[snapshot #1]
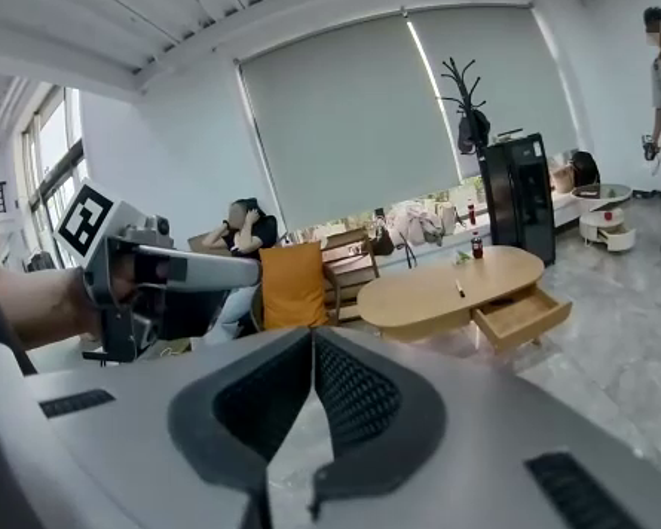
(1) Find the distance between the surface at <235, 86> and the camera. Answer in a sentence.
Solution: The surface at <235, 86> sits about 1.53 meters away.
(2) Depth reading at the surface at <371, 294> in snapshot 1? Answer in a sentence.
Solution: The camera is 1.25 meters from the surface at <371, 294> in snapshot 1.
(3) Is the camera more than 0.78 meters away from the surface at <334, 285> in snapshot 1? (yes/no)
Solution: yes
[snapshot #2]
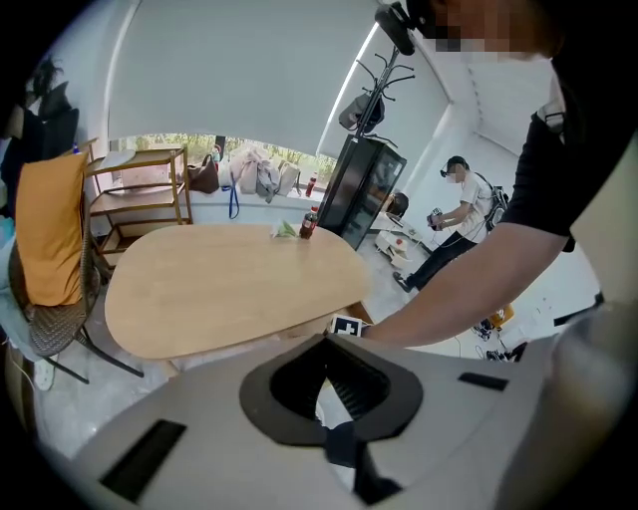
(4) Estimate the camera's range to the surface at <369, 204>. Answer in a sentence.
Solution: The camera is 1.22 meters from the surface at <369, 204>.
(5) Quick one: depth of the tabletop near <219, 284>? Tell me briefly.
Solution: Close to 0.39 meters.
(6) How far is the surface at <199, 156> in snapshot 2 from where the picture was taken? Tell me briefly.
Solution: Somewhere near 0.86 meters.
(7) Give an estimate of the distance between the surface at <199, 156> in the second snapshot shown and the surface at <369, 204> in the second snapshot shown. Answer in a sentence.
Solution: It's about 1.45 meters.
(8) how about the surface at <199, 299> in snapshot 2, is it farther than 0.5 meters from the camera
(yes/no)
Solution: no
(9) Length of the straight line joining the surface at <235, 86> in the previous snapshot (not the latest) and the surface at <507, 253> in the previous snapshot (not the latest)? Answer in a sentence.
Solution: That's roughly 2.48 meters.
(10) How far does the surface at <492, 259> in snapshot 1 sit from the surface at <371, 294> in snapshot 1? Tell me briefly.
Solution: Somewhere around 0.72 meters.
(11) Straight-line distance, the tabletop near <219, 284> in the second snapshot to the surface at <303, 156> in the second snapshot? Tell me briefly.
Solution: Just about 1.48 meters.
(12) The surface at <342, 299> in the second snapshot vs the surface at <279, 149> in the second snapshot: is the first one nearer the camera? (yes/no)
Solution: yes
